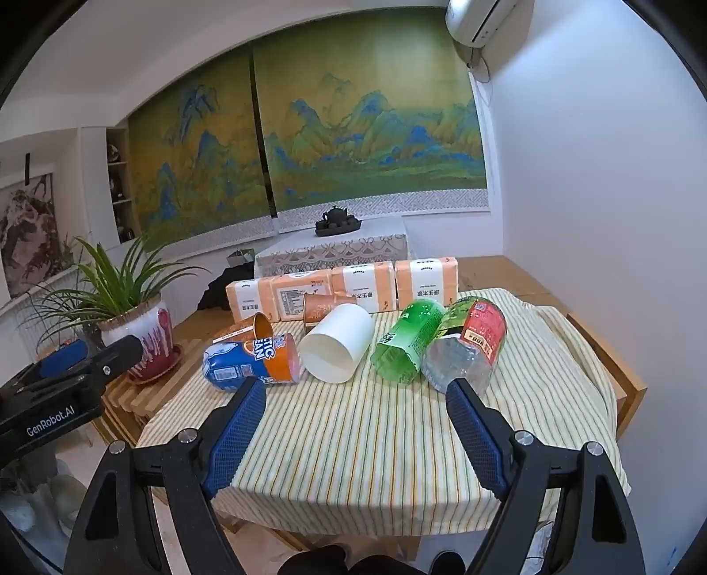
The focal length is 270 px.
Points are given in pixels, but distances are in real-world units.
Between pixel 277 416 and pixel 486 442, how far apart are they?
272mm

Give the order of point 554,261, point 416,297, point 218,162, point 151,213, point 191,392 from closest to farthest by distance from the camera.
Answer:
1. point 191,392
2. point 416,297
3. point 554,261
4. point 218,162
5. point 151,213

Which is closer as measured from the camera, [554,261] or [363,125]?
[554,261]

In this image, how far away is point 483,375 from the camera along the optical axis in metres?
0.25

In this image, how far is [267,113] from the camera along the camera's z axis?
1507mm

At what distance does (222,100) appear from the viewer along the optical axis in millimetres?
1452

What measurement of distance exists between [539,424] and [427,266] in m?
0.32

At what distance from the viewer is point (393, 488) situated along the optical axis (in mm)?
194

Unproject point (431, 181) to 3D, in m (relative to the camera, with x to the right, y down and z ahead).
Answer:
(0.508, -0.829, 1.627)

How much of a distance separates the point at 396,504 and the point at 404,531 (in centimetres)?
5.8

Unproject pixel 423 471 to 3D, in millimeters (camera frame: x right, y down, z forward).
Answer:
(61, 147, 205)

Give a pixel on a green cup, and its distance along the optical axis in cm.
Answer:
(408,341), 30.7 cm

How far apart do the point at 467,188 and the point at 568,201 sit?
86.5 centimetres

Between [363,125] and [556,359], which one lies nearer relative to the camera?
[556,359]

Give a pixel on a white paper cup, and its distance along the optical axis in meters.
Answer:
[338,347], 0.313 meters

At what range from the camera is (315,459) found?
0.23 meters

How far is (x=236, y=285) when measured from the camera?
0.52m

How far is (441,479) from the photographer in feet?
0.64

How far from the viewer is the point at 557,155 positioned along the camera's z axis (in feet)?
2.63
